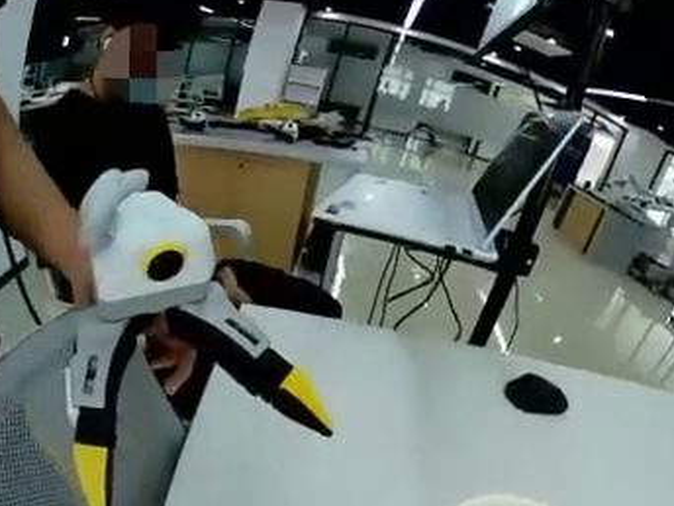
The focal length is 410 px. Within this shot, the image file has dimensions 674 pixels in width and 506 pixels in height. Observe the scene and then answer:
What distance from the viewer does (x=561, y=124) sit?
527 millimetres

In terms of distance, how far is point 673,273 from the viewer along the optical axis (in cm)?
397.2

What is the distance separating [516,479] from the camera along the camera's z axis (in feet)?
1.254

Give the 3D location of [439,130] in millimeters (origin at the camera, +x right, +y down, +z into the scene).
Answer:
(1426, -1875, 5851)

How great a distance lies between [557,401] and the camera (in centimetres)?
50.5

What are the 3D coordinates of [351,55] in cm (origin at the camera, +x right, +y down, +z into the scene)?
(11.7, -308.1, 589.4)

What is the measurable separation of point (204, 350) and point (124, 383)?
0.371 ft

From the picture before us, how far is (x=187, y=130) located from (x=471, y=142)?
4.829m

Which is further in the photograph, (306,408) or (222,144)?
(222,144)

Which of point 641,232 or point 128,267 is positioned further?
point 641,232

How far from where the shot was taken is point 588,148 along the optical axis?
519.6cm

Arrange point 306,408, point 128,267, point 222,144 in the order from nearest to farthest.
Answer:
point 128,267
point 306,408
point 222,144

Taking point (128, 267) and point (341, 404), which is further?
point (341, 404)

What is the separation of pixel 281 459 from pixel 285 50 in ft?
21.210

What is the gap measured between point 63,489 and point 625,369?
3084mm

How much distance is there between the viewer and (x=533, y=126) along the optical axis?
66.7cm

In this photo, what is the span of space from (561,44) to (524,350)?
172.76 inches

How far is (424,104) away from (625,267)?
357.9 cm

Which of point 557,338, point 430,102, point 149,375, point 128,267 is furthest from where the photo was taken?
point 430,102

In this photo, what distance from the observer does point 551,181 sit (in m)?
0.639

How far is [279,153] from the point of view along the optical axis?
6.090 ft

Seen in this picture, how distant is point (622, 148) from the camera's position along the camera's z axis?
16.971 ft

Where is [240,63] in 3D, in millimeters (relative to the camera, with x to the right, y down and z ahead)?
(-1571, -3076, 5994)
